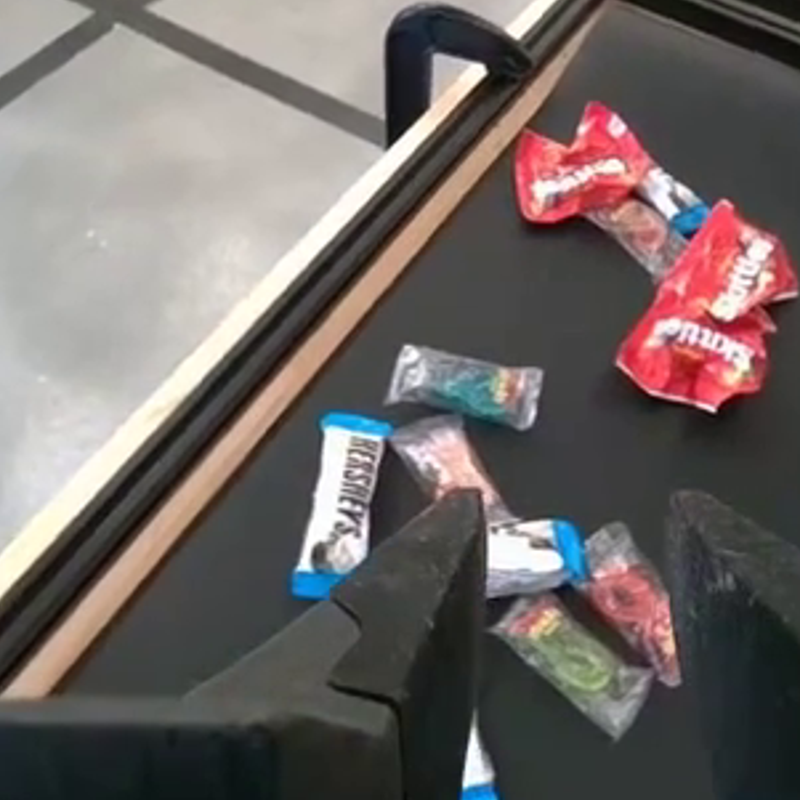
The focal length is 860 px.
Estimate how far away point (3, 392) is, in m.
1.409
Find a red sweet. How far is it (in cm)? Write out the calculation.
Location: (732, 275)
Endpoints: (692, 243), (776, 299)
Size in the image = √((776 − 692)² + (299 − 243)²) = 101 px
True size ≈ 5.7 cm
Depth = focal length × true size / size in the image = 860 × 5.7 / 101 = 48.5 cm
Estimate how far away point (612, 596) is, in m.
0.388
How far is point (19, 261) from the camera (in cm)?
155.9
